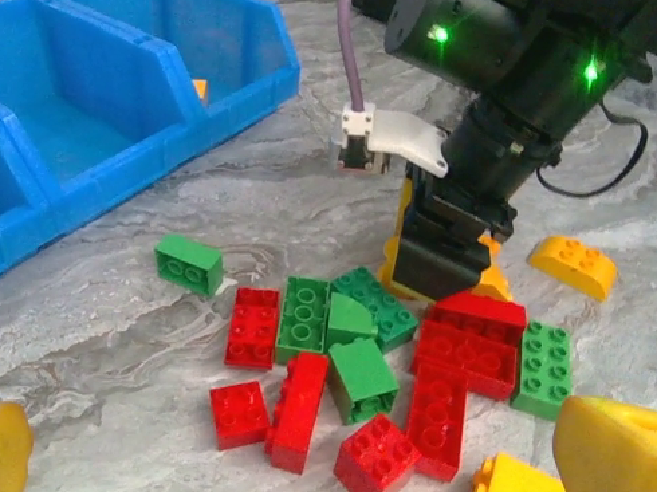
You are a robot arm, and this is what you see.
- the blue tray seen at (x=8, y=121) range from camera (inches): 14.4
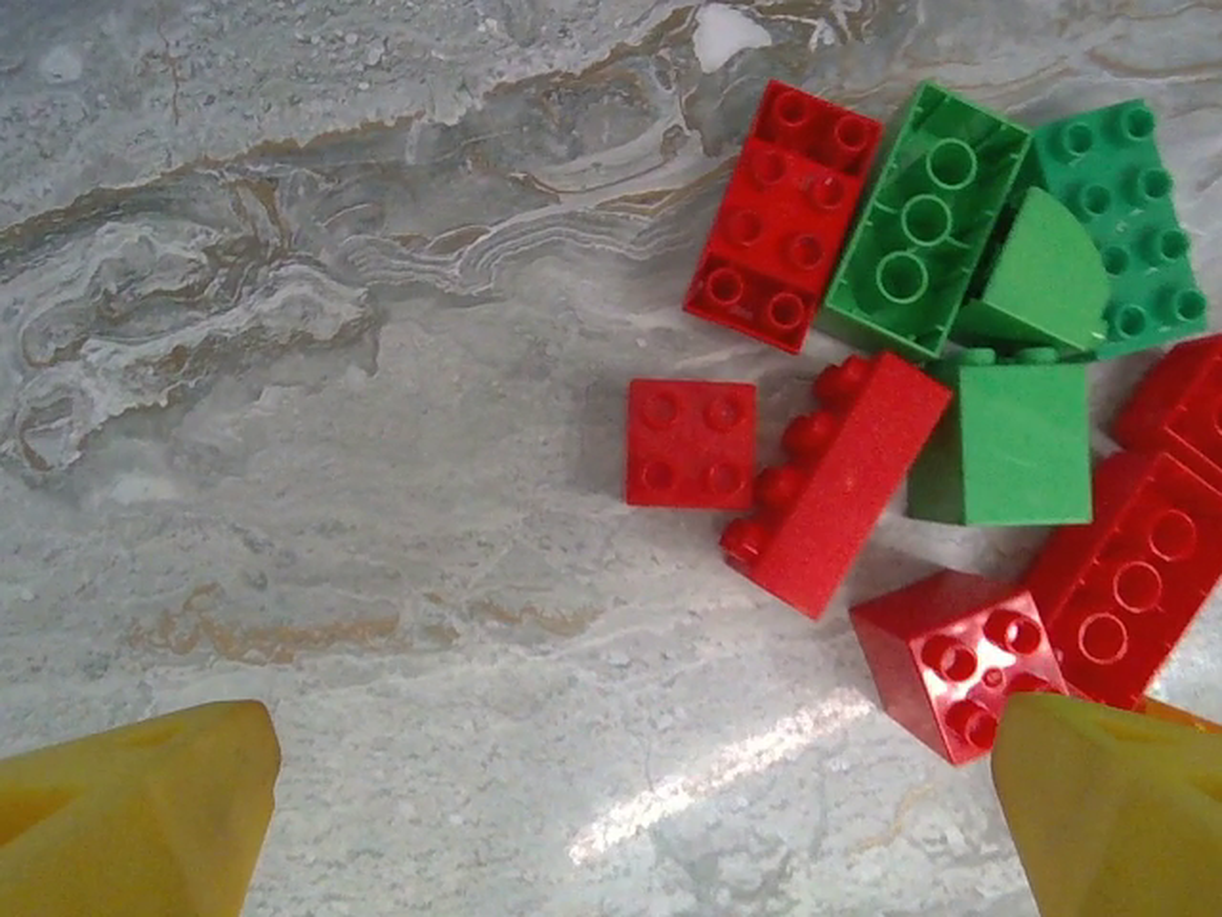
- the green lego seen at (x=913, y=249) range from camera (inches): 7.4
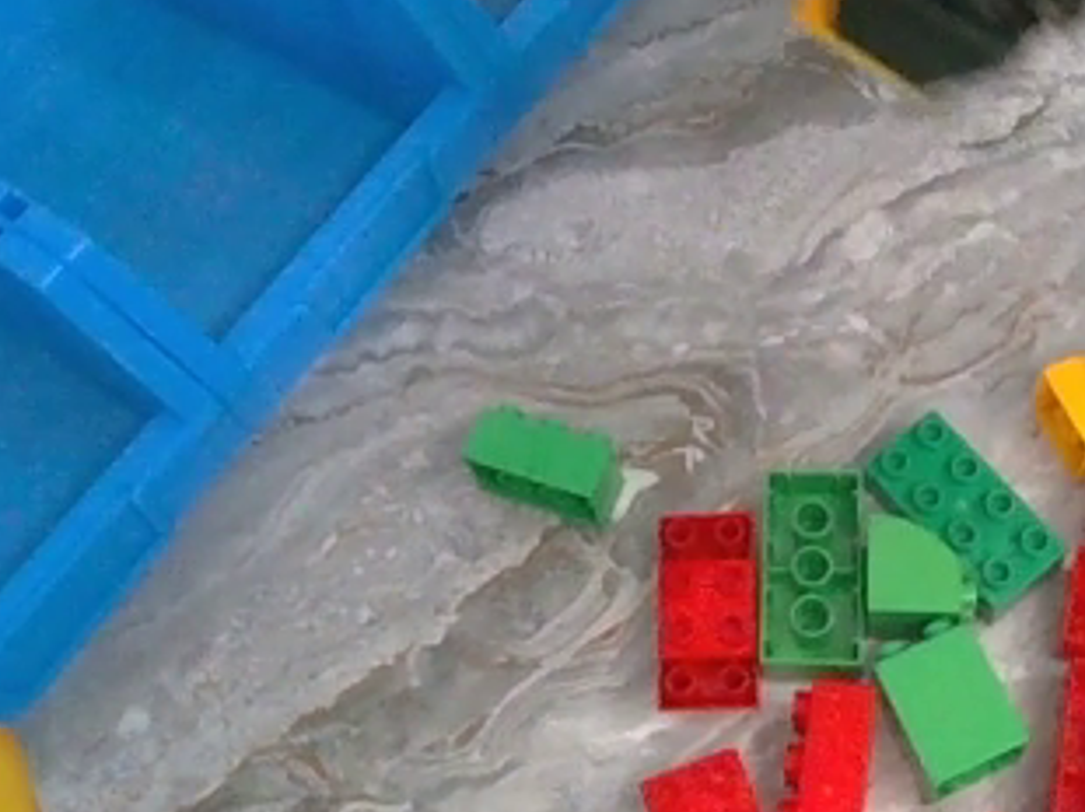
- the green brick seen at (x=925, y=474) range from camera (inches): 17.7
